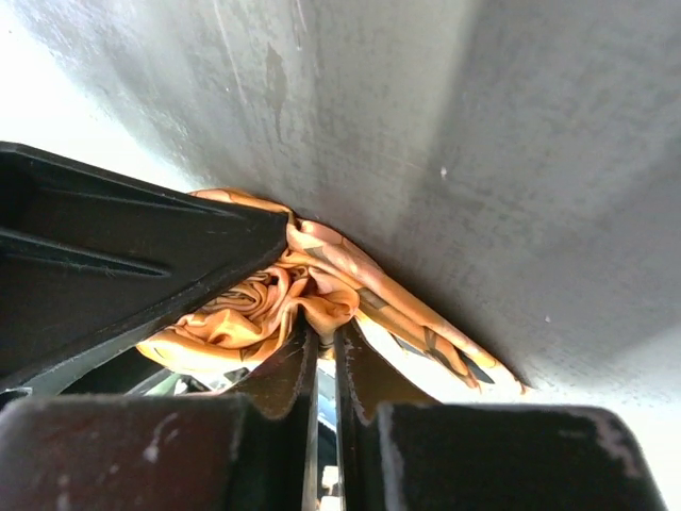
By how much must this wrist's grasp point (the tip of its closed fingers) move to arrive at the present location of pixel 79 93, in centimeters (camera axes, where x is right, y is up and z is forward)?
(-9.7, 8.4, 1.0)

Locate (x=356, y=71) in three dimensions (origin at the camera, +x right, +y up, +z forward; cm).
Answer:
(0.3, 3.1, 6.8)

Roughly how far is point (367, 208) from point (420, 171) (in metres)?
0.024

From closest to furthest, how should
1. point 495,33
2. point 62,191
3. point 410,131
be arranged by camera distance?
point 495,33, point 410,131, point 62,191

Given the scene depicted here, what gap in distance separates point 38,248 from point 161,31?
0.210 feet

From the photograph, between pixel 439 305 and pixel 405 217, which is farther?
pixel 439 305

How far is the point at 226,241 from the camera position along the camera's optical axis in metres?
0.120

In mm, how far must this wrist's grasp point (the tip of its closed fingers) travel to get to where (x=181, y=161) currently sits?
78

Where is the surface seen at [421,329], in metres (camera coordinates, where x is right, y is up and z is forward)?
(0.023, -0.020, 0.120)

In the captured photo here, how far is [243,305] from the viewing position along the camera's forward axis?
0.429 feet

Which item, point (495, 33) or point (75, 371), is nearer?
point (495, 33)

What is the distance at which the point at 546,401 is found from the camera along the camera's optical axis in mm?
129

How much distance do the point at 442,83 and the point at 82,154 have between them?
25.1cm

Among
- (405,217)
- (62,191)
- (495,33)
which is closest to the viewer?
(495,33)

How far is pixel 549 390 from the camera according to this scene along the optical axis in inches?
4.76

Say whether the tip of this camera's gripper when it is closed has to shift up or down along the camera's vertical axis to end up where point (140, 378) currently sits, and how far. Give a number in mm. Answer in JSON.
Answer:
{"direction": "down", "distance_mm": 22}

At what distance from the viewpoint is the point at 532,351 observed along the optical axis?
108 mm

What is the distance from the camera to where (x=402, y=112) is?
7.0 centimetres

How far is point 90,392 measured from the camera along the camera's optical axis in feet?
0.452

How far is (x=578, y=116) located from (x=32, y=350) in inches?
4.78

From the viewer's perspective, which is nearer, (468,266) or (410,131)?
(410,131)

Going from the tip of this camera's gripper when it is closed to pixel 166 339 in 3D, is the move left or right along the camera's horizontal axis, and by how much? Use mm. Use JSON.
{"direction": "left", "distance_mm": 48}

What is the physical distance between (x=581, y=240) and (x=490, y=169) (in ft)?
0.063

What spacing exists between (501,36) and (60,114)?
0.221 meters

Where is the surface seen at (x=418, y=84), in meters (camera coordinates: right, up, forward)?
(0.012, 0.026, 0.063)

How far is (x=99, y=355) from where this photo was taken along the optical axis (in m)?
0.107

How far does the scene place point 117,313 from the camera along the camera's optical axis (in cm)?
10.7
